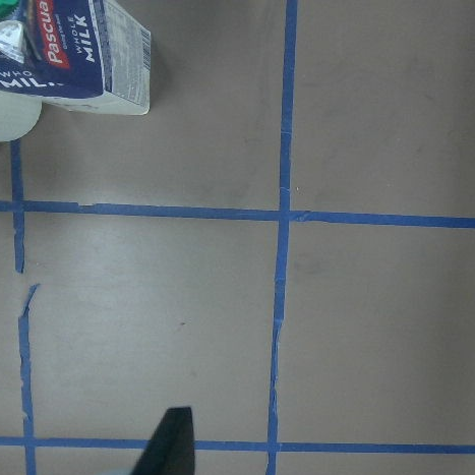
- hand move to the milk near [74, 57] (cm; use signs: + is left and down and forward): [15, -16, 15]
